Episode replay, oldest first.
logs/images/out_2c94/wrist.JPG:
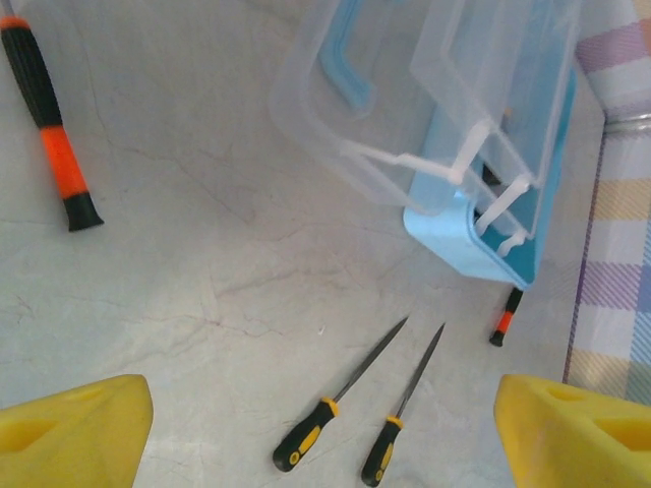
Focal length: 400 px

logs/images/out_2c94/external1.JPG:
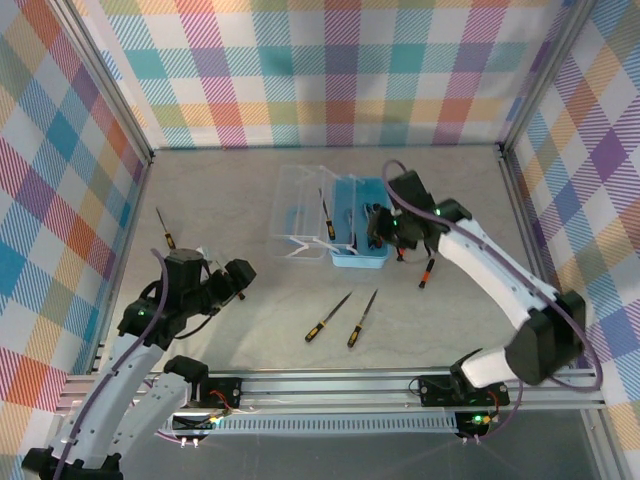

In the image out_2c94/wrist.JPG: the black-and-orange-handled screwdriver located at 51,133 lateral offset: Left: 0.123 m
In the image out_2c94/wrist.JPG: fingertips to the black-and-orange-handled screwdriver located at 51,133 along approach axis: 0.117 m
